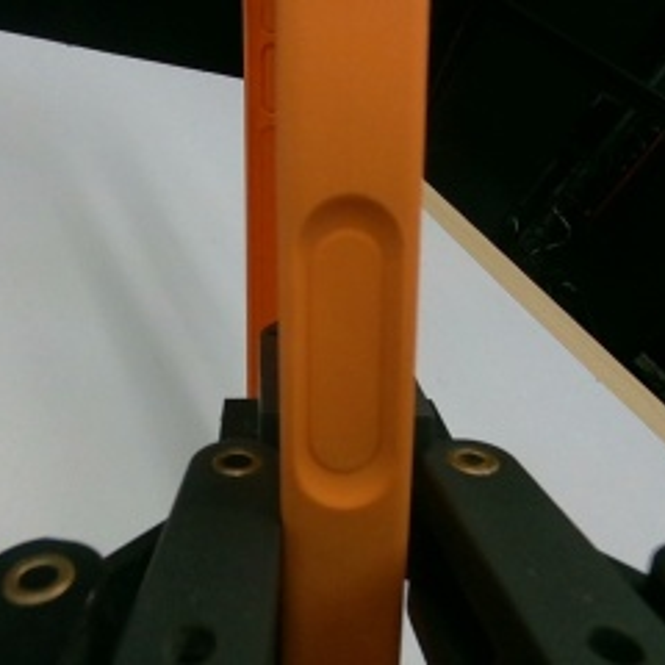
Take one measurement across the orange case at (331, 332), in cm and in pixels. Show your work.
Physical span: about 1.3 cm
Endpoints: (281, 332), (414, 332)
Span in pixels = 414 - 281 = 133 px
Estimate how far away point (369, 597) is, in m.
0.064
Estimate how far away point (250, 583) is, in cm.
5.5
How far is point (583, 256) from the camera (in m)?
1.901
